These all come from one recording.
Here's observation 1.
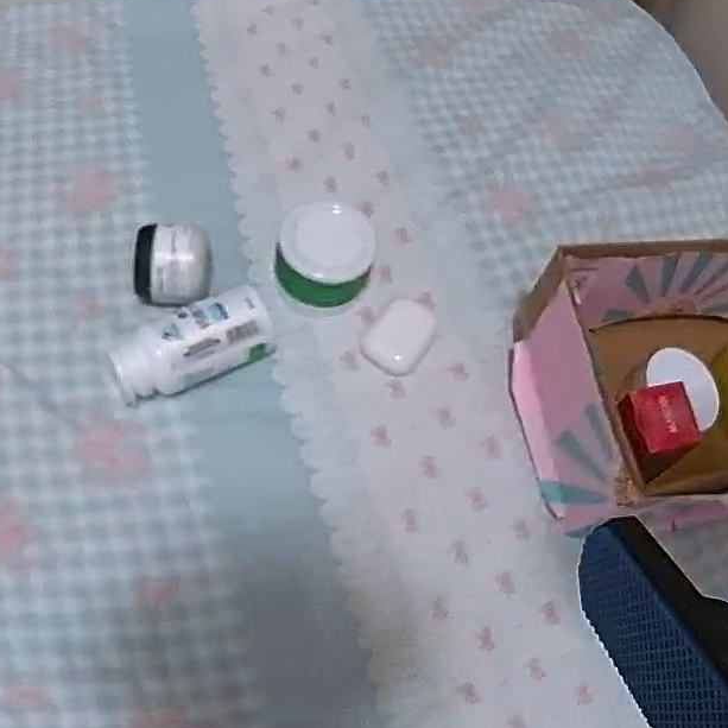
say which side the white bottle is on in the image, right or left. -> left
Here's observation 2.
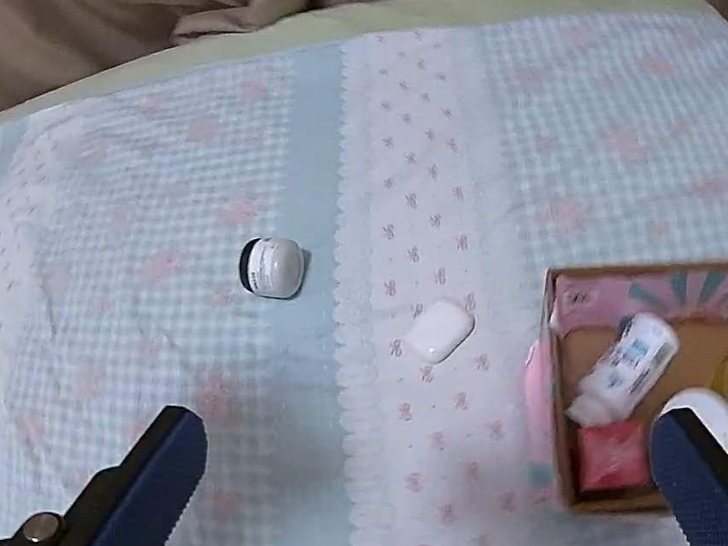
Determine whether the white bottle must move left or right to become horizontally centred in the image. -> left
